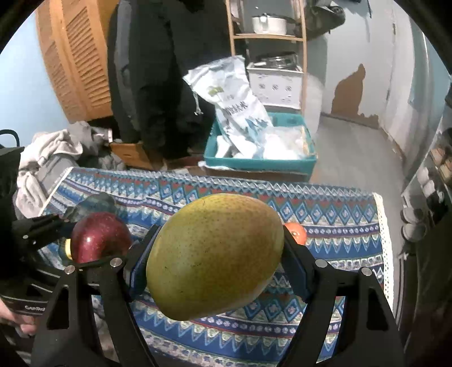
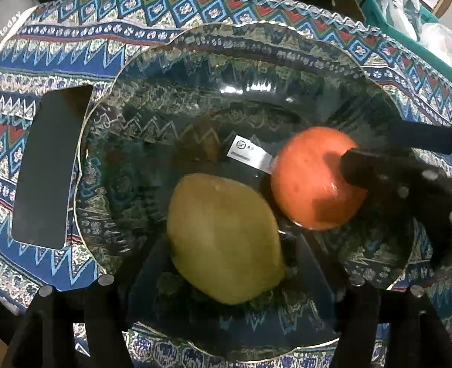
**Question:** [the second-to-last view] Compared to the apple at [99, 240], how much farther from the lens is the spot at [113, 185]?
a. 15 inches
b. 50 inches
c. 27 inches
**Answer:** a

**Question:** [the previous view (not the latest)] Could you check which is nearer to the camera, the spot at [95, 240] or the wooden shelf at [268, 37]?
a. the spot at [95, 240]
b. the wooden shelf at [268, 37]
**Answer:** a

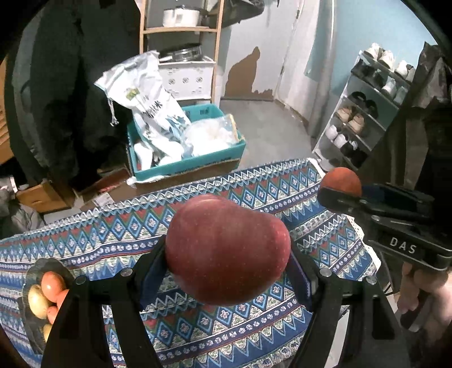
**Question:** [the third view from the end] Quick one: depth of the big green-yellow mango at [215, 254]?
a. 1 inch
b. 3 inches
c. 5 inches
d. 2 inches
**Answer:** b

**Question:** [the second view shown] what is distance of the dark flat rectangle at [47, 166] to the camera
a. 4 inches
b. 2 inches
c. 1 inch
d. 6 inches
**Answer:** d

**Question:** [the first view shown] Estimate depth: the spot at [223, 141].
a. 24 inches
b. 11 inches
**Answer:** a

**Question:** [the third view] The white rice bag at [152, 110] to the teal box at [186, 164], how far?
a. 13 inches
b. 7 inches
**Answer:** b

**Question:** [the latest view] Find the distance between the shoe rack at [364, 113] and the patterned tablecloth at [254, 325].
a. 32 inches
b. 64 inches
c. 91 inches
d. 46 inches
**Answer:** d

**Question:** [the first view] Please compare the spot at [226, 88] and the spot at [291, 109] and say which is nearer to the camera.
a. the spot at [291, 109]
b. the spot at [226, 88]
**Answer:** b

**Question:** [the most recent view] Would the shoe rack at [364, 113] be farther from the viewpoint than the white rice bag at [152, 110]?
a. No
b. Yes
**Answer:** b

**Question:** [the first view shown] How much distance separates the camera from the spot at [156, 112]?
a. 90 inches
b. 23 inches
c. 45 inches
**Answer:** b

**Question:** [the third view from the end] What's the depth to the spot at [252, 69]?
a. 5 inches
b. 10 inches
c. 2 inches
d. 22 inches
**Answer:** d

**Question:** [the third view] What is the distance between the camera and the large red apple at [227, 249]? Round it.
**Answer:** 3 inches

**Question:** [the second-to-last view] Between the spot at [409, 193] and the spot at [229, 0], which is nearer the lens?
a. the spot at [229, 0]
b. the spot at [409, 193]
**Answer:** b

